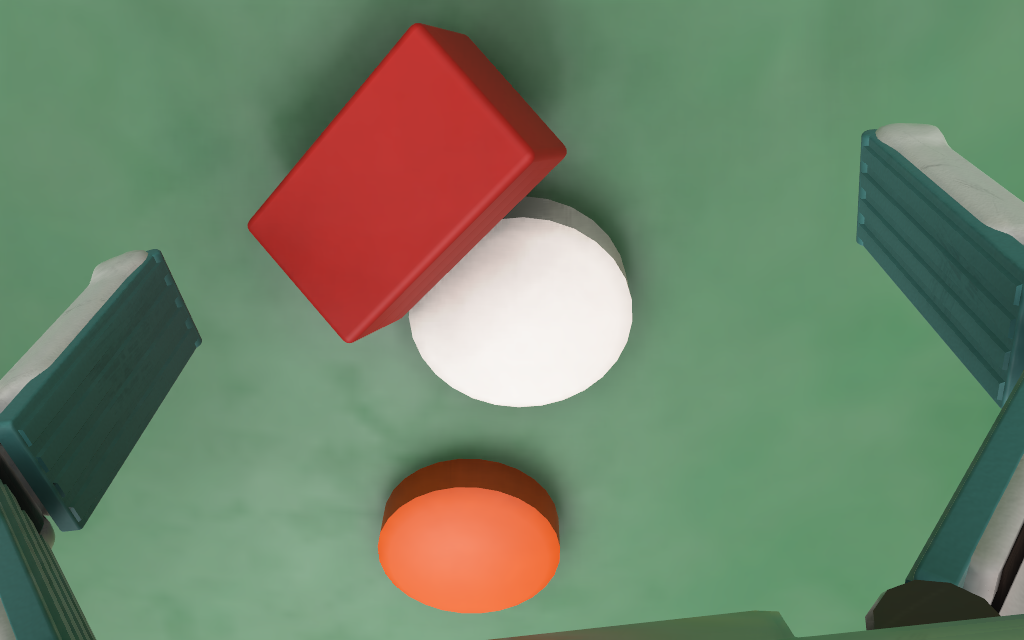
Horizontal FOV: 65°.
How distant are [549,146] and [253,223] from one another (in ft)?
0.23

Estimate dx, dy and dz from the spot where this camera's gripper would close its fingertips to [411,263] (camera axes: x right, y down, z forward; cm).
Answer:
(-2.1, 0.4, 0.6)

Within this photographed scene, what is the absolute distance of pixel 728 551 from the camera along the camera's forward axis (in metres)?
0.28

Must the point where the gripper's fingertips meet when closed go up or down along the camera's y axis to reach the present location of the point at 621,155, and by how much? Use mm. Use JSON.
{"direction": "up", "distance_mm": 25}

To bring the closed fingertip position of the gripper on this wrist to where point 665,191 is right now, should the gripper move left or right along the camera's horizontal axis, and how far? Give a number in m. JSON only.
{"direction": "right", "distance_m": 0.041}

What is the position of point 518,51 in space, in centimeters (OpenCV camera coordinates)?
(0.2, -6.4, 19.3)

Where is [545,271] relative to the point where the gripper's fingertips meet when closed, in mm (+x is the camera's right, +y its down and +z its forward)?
(10, 4, 35)

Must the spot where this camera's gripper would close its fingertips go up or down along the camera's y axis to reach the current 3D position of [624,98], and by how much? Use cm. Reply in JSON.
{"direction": "up", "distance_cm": 3.8}

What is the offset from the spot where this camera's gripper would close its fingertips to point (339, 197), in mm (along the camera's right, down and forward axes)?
(-37, -11, 8)

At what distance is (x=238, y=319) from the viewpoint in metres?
0.23

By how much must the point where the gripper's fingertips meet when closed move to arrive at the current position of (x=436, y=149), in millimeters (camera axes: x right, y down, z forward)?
(-15, -19, -2)

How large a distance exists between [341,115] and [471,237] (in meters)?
0.04

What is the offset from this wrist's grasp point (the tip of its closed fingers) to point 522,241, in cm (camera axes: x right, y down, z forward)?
(0.4, -0.3, 3.0)

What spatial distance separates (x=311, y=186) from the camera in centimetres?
18.1

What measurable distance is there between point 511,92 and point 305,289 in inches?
2.57

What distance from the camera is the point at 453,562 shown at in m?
0.26

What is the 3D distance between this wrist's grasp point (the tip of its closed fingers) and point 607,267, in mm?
44

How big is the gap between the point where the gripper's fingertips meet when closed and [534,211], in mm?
36

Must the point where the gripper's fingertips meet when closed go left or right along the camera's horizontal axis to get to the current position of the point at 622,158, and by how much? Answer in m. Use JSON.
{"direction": "right", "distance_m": 0.029}

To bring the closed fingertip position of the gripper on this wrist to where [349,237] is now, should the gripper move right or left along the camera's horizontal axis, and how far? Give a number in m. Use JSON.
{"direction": "left", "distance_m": 0.035}
